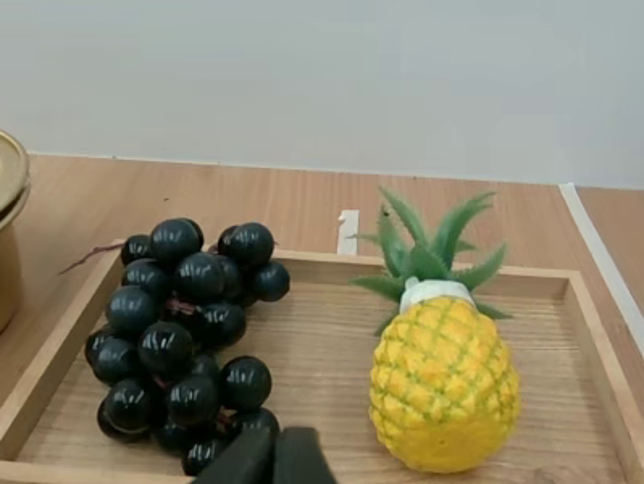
1. Camera-to-spot at pixel <183, 86> range?
47.0 cm
2. Which object has the greater depth, the spot at pixel <37, 388> or the spot at pixel <568, 247>?
the spot at pixel <568, 247>
3. does the spot at pixel <552, 208> exceed 30 cm in distance from the camera
yes
4. From the camera, how far is the spot at pixel <601, 455>?
25.2 cm
5. the spot at pixel <496, 18> further than 30 cm from cam
yes
6. Can you tell how far the spot at pixel <497, 365> is from the camera?
22.3 cm
